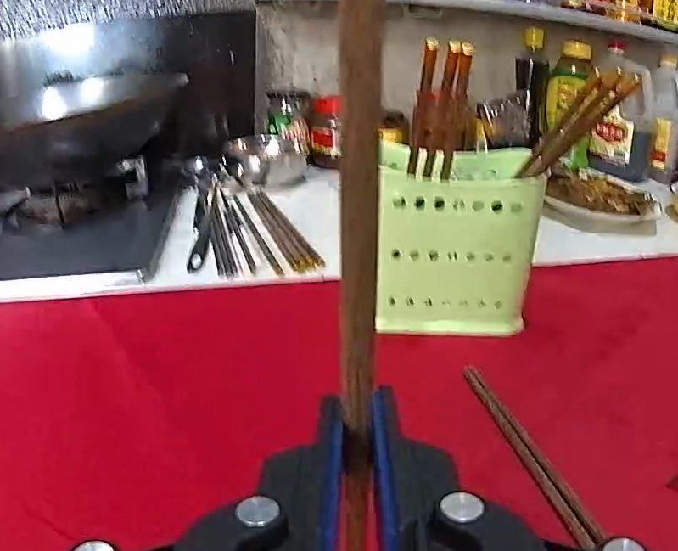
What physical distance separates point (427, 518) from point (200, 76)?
0.829 metres

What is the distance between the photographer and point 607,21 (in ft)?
2.342

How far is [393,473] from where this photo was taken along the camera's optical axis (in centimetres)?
9.0

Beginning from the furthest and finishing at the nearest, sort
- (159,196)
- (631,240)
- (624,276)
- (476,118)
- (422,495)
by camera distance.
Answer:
1. (476,118)
2. (159,196)
3. (631,240)
4. (624,276)
5. (422,495)

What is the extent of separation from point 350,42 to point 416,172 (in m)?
0.289

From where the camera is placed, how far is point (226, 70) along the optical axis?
789mm

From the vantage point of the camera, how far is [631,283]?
492 millimetres

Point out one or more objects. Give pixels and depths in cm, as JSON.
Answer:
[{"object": "brown chopstick", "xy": [358, 137], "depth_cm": 8.1}, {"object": "pale green perforated holder", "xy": [458, 238], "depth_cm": 37.8}, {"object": "red tablecloth", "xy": [55, 408], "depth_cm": 31.5}]

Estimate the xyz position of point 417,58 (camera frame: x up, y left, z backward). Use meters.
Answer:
(0.370, -0.133, -0.830)

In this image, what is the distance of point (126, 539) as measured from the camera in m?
0.231

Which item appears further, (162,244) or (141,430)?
(162,244)

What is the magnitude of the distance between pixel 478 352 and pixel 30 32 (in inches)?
32.67

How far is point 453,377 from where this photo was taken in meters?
0.362

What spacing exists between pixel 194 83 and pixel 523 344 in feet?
2.164

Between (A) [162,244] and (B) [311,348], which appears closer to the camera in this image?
(B) [311,348]

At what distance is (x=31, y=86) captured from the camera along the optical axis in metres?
0.731

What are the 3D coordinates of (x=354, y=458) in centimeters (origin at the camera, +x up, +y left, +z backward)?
(-4.2, -0.3, -11.5)

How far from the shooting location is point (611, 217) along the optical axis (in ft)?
2.001
